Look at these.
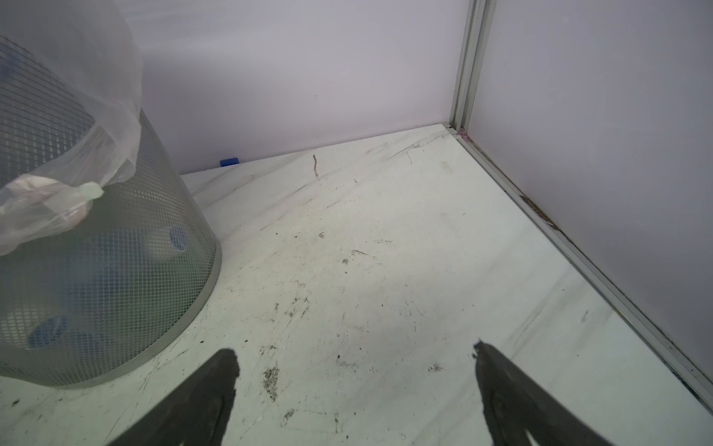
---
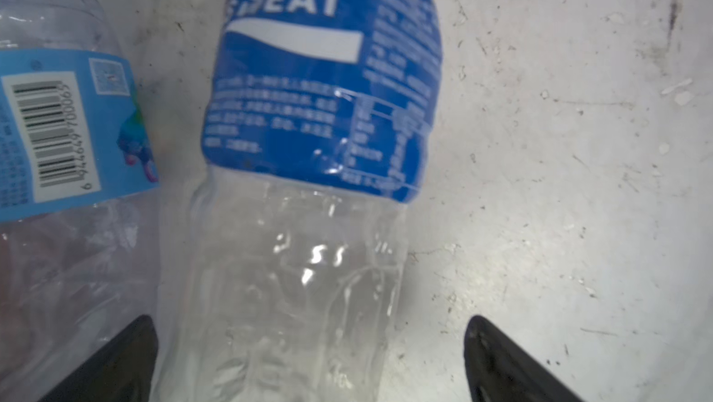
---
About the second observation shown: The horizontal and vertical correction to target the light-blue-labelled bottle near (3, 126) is 93 millimeters to the left and 54 millimeters up.
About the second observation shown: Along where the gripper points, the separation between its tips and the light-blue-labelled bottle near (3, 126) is 27 millimeters.
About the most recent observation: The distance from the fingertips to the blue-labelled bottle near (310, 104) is 69 millimeters.
